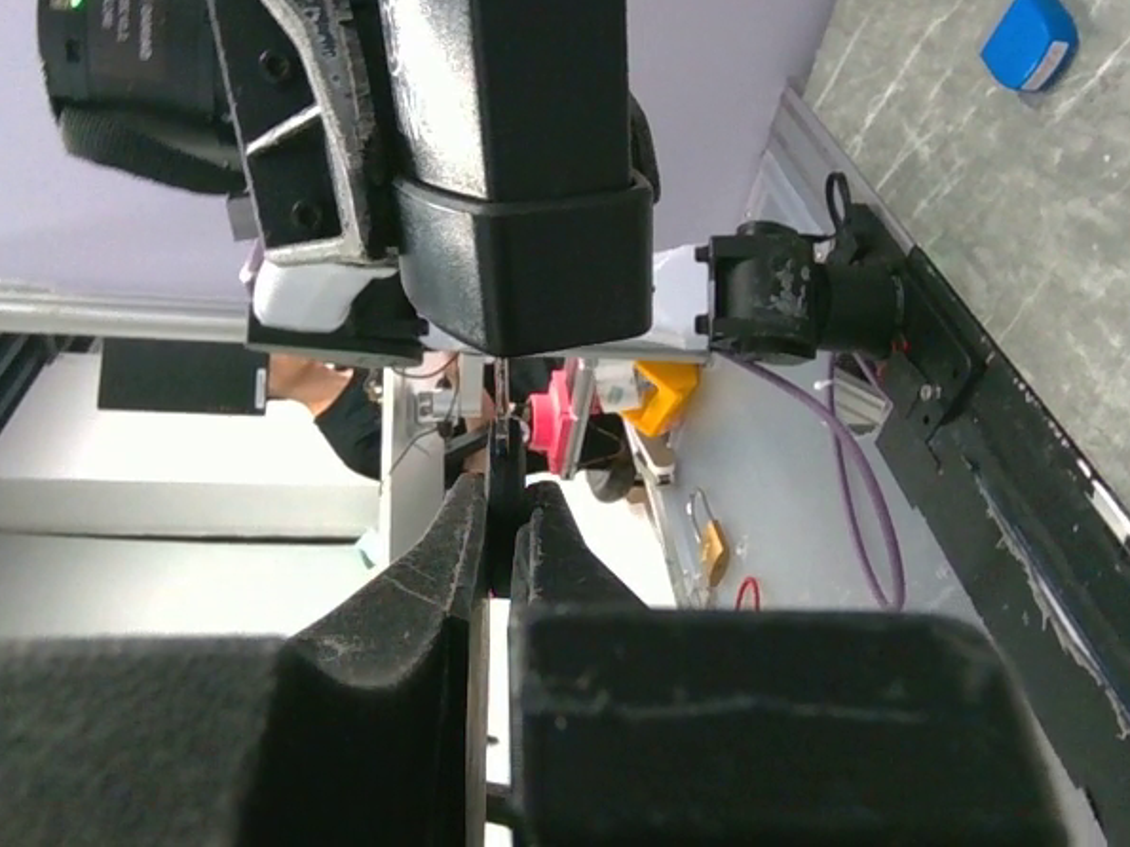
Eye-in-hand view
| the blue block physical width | 0.04 meters |
